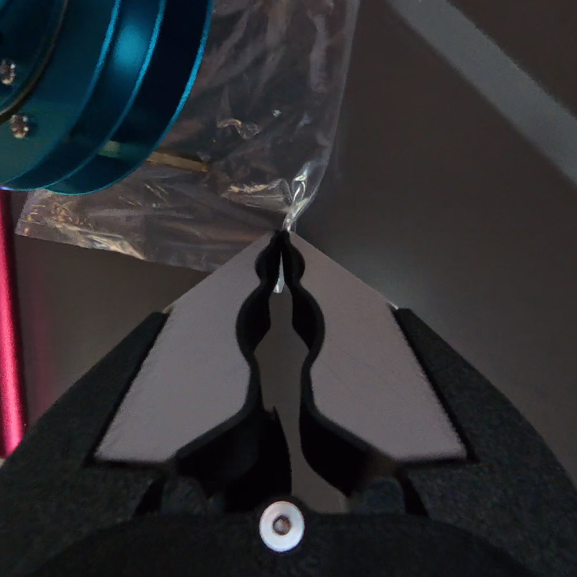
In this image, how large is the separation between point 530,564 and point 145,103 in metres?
0.118

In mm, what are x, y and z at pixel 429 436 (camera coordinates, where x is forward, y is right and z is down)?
(68, 24, 25)

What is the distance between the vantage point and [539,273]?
0.396ft

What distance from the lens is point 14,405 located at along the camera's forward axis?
241 millimetres

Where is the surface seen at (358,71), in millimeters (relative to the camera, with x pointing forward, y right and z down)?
(135, 25, -77)

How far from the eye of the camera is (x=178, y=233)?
17.8cm

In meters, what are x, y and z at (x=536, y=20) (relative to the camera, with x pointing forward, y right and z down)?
(0.111, 0.072, -0.079)

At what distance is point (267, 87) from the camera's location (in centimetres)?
14.9

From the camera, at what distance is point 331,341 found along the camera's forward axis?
0.286 feet

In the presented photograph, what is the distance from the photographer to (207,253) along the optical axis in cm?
17.2

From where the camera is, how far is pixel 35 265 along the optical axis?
23.2cm

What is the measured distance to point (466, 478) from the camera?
0.063 m

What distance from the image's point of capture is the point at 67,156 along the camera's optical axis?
9.7cm
